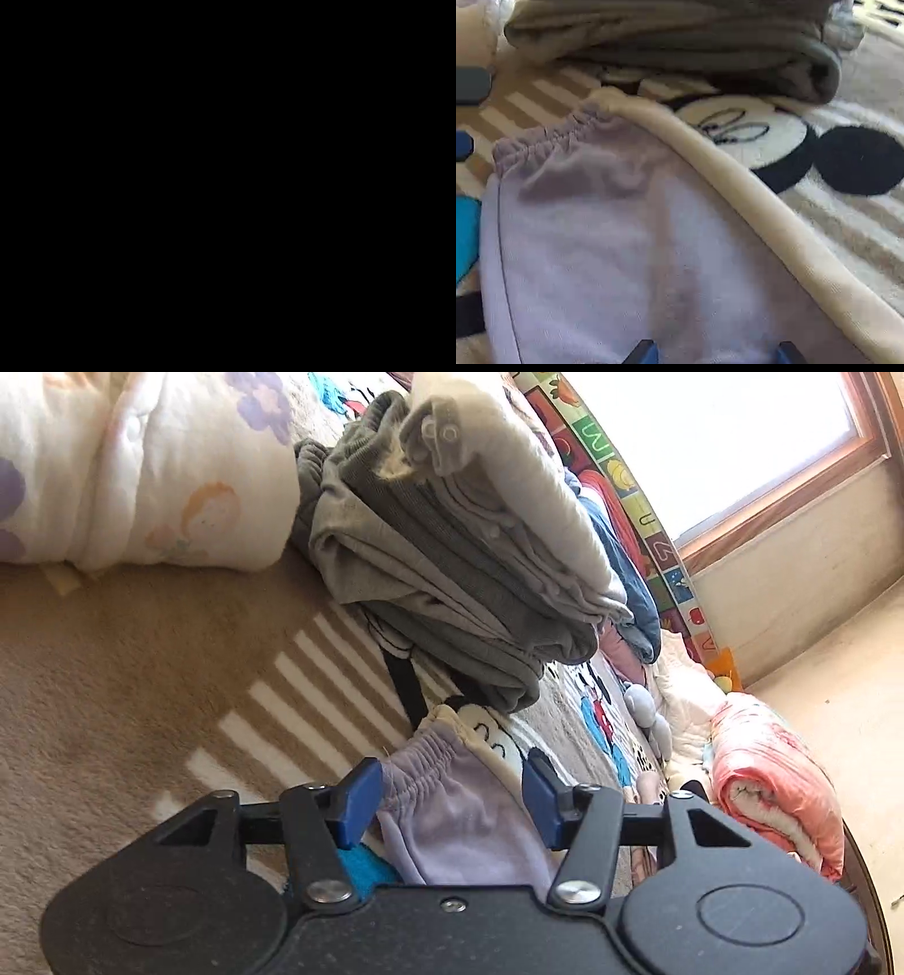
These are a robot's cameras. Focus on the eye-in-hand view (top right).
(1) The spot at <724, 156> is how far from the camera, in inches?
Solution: Roughly 7.8 inches.
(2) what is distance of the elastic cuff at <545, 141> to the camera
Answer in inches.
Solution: Roughly 9.2 inches.
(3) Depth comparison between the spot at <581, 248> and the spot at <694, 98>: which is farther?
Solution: The spot at <694, 98>.
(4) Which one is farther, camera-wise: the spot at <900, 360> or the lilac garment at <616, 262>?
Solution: The lilac garment at <616, 262>.
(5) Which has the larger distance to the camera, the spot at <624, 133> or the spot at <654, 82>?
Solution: The spot at <654, 82>.
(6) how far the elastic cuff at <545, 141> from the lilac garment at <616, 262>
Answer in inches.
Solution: Roughly 3.6 inches.
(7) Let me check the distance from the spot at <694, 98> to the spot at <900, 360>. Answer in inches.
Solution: Roughly 8.2 inches.
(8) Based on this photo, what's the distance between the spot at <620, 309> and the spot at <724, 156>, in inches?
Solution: Roughly 3.2 inches.
